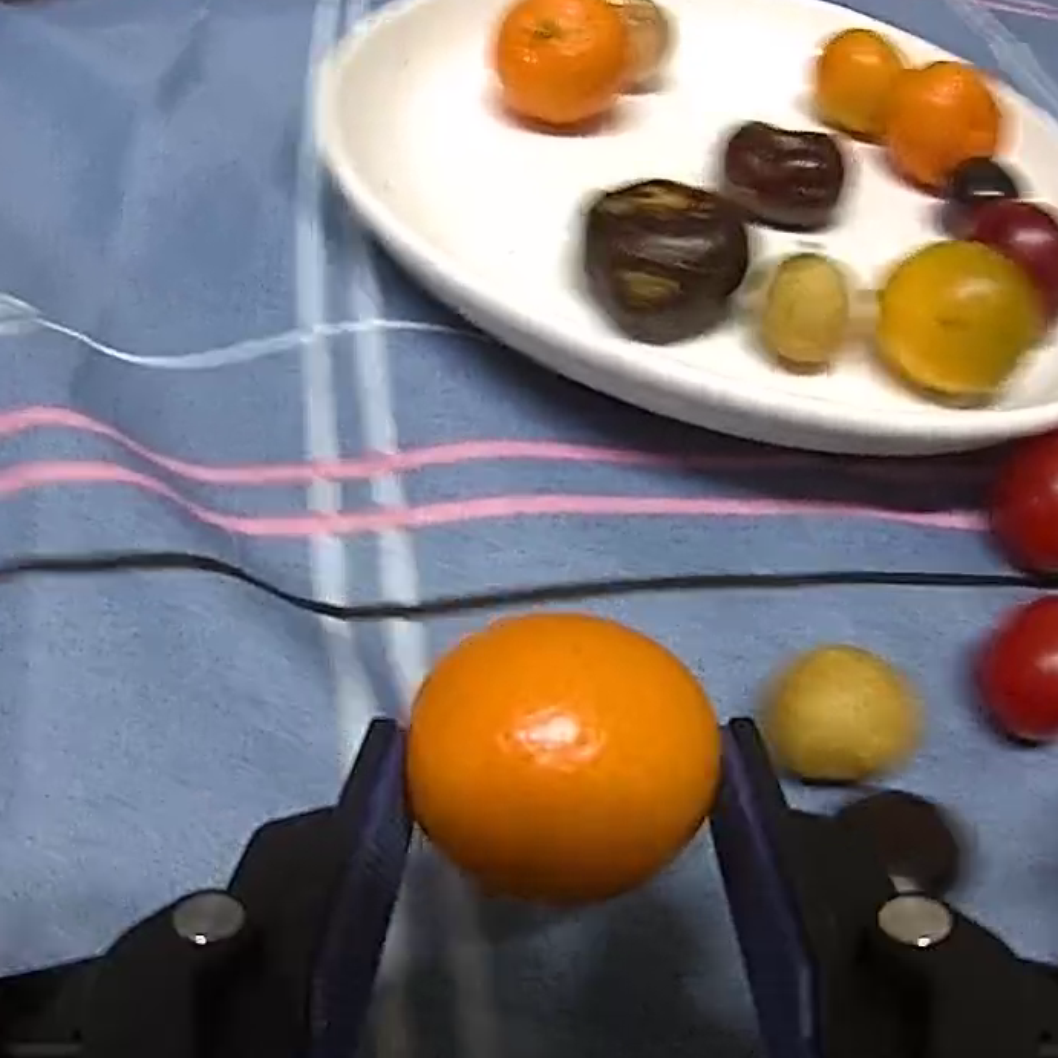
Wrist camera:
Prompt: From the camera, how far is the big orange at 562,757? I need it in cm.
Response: 10.0 centimeters

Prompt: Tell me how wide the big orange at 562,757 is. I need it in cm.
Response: 3.7 centimeters

